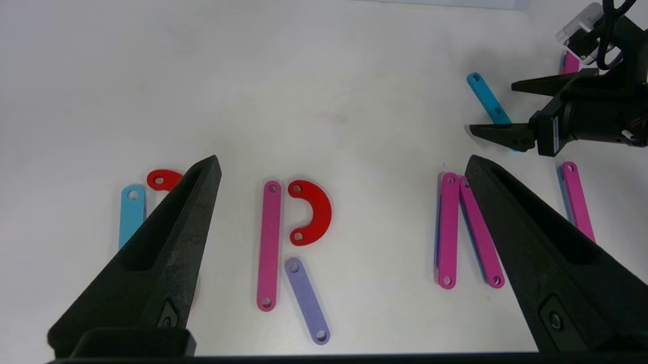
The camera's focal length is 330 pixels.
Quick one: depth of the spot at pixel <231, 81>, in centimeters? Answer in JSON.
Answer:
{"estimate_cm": 36.8}
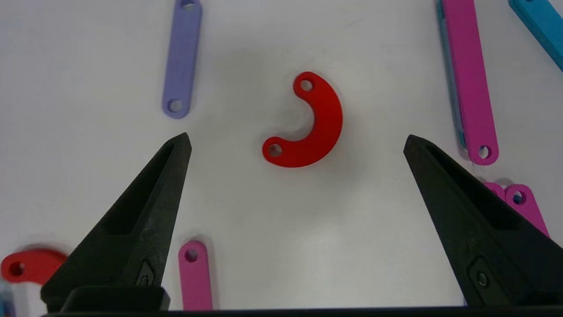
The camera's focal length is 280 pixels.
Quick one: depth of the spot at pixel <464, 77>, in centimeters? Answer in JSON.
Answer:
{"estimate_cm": 19.4}
